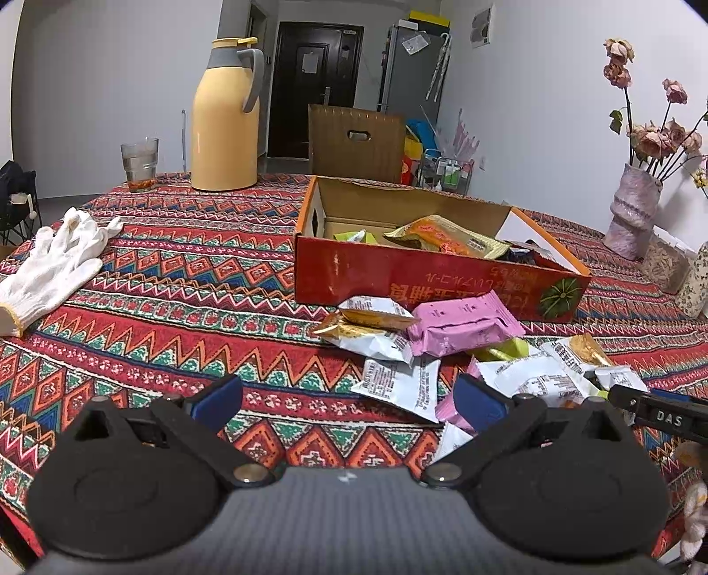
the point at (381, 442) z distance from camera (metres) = 0.20
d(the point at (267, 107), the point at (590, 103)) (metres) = 4.28
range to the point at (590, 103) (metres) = 0.85
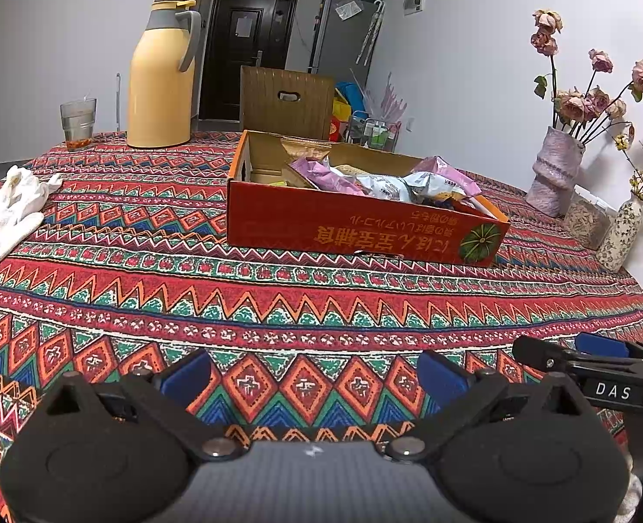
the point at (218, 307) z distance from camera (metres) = 0.24
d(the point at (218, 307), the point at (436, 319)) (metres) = 0.19
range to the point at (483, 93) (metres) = 1.20
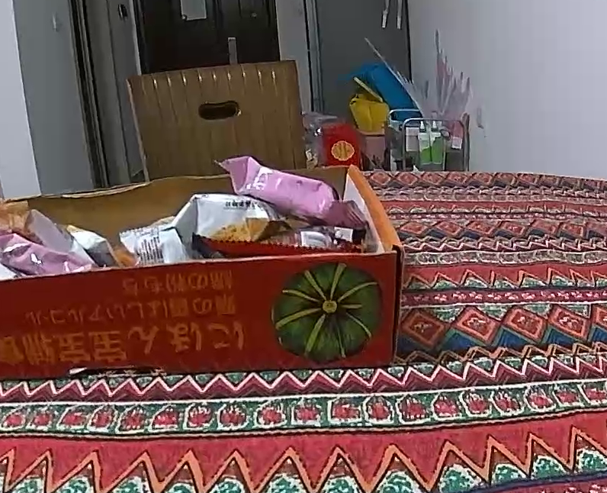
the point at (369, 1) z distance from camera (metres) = 2.96
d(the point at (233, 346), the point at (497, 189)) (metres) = 0.51
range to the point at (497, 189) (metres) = 0.71
